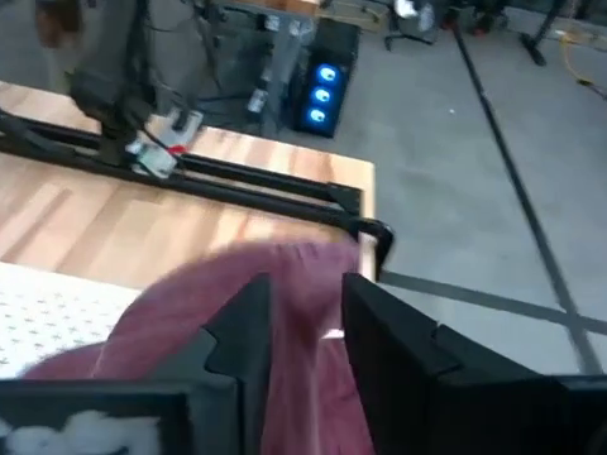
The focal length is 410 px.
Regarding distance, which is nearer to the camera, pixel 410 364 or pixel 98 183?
pixel 410 364

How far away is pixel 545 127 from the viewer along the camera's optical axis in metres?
2.977

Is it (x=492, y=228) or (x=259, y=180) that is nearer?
(x=259, y=180)

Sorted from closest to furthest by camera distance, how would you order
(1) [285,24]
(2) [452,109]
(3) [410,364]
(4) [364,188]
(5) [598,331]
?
(3) [410,364]
(4) [364,188]
(1) [285,24]
(5) [598,331]
(2) [452,109]

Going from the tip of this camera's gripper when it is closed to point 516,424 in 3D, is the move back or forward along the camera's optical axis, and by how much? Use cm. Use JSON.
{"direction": "back", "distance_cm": 6.4}

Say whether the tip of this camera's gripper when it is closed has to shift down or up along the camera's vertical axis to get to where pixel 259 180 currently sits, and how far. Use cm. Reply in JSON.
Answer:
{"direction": "up", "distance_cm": 9.3}

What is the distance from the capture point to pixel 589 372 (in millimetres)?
1589

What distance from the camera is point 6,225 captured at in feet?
1.675

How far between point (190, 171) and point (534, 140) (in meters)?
2.791

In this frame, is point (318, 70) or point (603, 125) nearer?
point (318, 70)

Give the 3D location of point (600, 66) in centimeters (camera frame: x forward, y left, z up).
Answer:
(399.5, -277.8, 151.6)

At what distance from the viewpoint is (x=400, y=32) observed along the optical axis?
142.21 inches

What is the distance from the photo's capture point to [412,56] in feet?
11.320

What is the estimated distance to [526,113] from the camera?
3.068 metres

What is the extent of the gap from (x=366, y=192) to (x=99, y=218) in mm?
411

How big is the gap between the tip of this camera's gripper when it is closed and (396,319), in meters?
0.033

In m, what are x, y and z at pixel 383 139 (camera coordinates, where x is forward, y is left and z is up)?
(2.481, -0.474, 0.526)

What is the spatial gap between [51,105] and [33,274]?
54.0cm

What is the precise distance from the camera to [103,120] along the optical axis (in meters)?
0.537

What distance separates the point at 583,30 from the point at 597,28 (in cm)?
16.3

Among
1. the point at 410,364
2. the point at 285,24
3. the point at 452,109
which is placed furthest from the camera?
the point at 452,109

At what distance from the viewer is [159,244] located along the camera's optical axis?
0.539m

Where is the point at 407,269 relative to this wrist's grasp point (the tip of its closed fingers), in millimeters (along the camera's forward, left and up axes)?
(1668, -436, -162)

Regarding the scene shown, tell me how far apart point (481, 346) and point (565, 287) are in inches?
84.88

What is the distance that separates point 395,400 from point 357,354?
19 millimetres

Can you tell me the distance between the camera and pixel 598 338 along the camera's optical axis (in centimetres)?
171.9

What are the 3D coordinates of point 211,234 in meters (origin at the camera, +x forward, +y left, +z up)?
(0.569, 0.129, -0.010)
